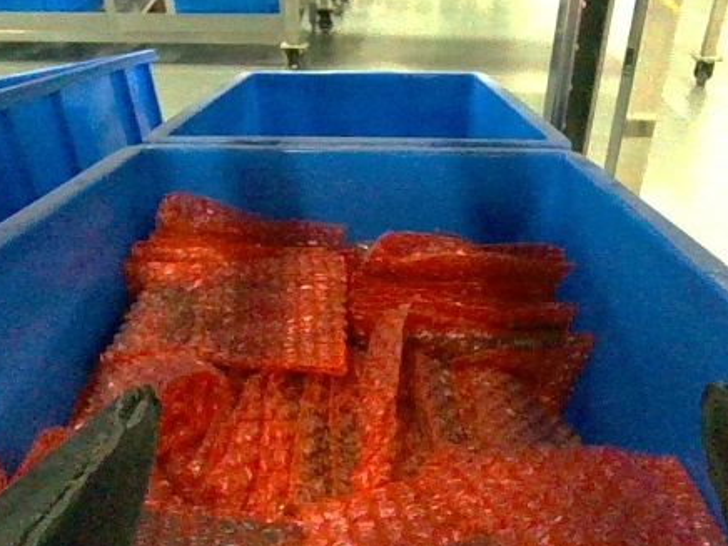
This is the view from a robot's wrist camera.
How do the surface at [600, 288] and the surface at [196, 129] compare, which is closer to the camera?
surface at [600, 288]
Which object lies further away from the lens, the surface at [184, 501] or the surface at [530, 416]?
surface at [530, 416]
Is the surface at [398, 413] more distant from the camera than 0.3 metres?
yes
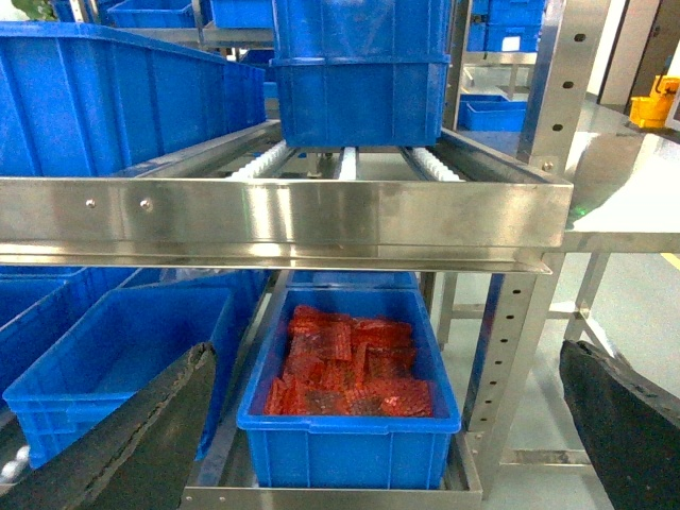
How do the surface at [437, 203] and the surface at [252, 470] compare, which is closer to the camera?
surface at [437, 203]
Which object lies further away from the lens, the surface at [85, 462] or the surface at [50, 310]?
surface at [50, 310]
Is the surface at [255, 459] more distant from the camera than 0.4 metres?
yes
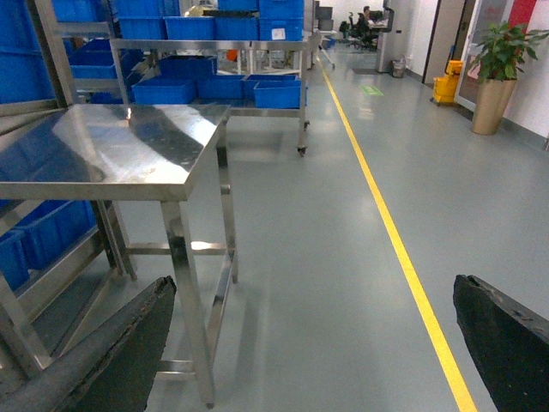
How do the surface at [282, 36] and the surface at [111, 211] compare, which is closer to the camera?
surface at [111, 211]
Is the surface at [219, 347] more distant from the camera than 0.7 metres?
yes
